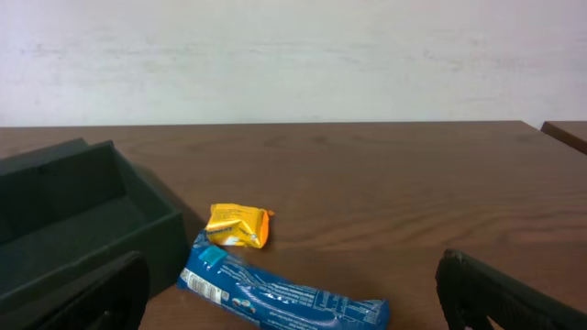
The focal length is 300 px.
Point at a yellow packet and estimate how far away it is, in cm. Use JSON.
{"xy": [237, 227], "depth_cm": 30.8}
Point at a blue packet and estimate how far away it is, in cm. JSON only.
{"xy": [280, 305], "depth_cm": 22.2}
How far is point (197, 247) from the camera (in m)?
0.263
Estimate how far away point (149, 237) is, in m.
0.239
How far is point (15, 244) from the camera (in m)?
0.322
